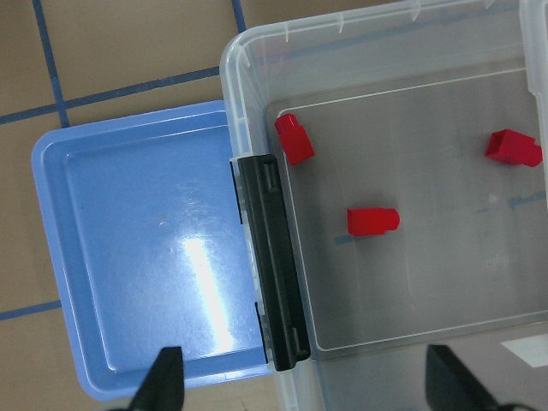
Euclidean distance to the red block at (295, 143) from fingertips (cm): 32
